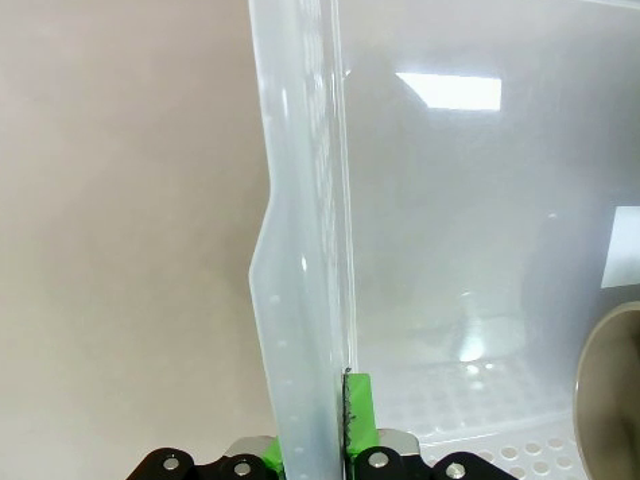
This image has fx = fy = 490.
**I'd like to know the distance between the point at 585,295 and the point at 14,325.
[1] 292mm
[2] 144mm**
[1]

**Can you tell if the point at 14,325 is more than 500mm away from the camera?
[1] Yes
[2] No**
[2]

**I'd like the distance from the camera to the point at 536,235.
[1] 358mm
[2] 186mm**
[2]

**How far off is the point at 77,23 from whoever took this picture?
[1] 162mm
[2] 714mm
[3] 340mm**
[1]

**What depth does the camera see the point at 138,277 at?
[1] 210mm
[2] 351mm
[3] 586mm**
[1]

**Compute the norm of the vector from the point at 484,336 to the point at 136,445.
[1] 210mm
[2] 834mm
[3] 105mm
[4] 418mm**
[1]

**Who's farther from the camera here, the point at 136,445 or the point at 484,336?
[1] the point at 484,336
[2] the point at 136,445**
[2]

